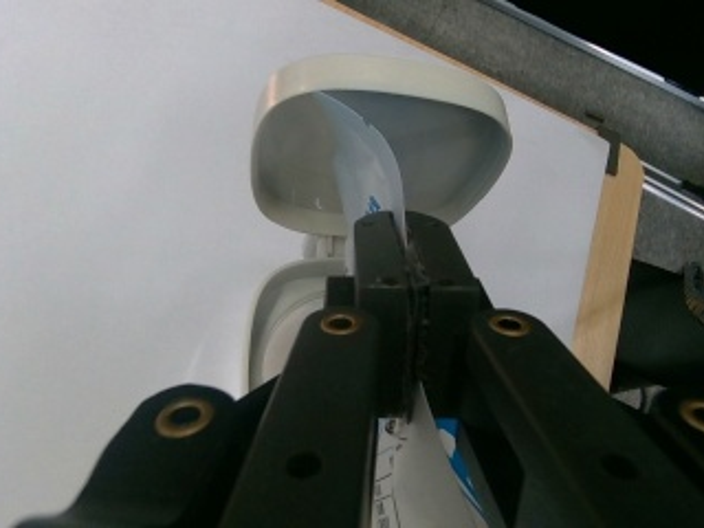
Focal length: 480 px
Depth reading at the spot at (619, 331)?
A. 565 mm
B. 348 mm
B
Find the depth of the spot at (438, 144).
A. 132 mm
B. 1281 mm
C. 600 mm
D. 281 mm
A
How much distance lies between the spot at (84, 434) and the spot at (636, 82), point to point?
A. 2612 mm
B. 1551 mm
B
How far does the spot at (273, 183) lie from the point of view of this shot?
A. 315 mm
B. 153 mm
B
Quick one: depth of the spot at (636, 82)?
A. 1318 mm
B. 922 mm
A
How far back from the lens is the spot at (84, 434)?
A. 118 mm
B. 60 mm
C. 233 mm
C
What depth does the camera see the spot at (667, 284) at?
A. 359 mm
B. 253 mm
A
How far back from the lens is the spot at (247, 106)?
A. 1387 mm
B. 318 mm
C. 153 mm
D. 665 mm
B
